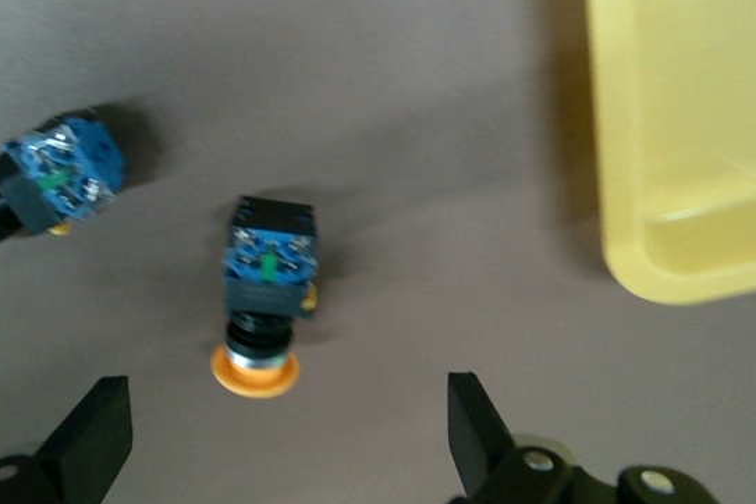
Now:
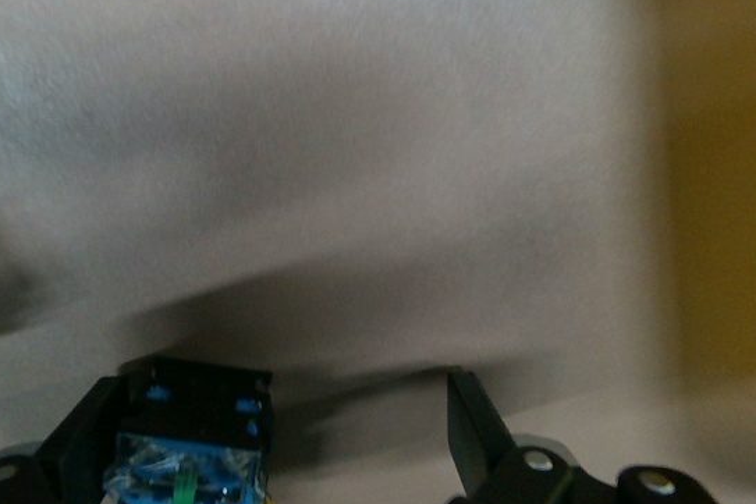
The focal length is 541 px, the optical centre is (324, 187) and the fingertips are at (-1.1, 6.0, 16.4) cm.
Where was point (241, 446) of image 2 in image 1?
[302, 234]
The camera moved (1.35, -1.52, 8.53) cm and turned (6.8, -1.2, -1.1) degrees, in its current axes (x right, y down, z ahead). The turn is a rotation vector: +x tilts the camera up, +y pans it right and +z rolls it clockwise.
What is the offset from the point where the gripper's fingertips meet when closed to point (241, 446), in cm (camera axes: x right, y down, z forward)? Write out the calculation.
Match in image 1: (302, 234)
Lens distortion: small
Without the rotation = (302, 234) rotated by (-6.8, 1.2, 1.1) degrees = (312, 299)
Parallax in y = 299 − 446 = -147 px
Pixels from centre = 299 − 187 = 112 px
Depth = (focal length × move down − pixels from centre × move ahead) / parallax = (541 × (-1.52) − 112 × 8.53) / (-147) = (-822.32 − 955.36) / (-147) = -1777.68 / (-147) = 12.1 cm
Right of the camera = (x − centre x) × depth / focal length = (241 − 324) × 12.1 / 541 = -1.9 cm
Down from the camera = (y − centre y) × depth / focal length = (446 − 187) × 12.1 / 541 = 5.8 cm
From the fingertips = (right, down, depth) − fingertips = (-1.9, 5.8, 12.1) − (-1.1, 6.0, 16.4) = (-0.8, -0.2, -4.3) cm
Between the fingers? maybe
